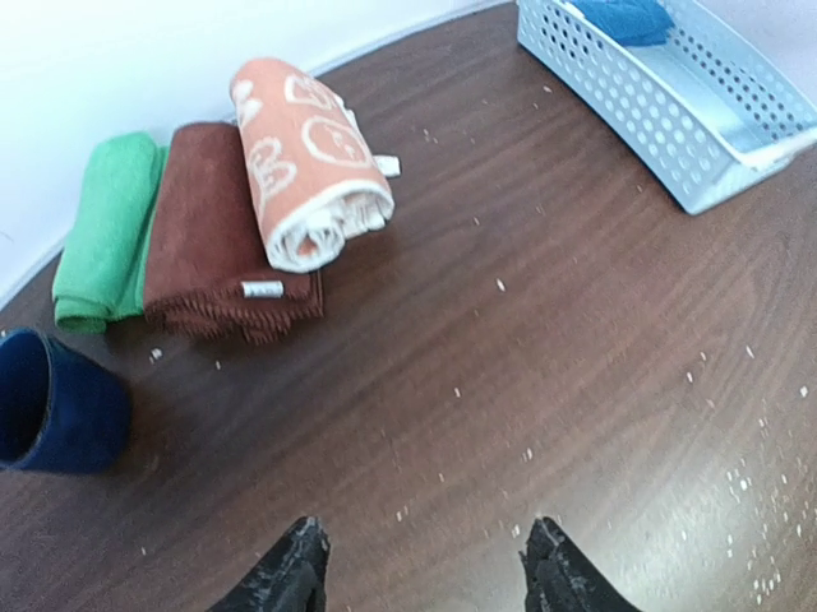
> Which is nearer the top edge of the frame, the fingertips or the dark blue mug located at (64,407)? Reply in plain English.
The dark blue mug located at (64,407) is nearer the top of the frame than the fingertips.
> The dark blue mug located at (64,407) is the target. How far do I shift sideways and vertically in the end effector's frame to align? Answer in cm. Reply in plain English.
To center the dark blue mug located at (64,407) on the tool axis, the gripper moves 20.4 cm left and 3.5 cm down.
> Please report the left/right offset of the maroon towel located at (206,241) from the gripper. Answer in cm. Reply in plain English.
The left/right gap between the gripper fingers and the maroon towel located at (206,241) measures 13.3 cm left.
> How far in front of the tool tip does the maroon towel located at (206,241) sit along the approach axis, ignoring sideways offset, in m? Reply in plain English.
In the gripper's forward direction, the gap from the tips to the maroon towel located at (206,241) measures 0.172 m.
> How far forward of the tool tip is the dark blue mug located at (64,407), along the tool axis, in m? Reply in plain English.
Ignoring sideways offset, the dark blue mug located at (64,407) is ahead of the fingertips along the gripper's pointing direction by 0.082 m.
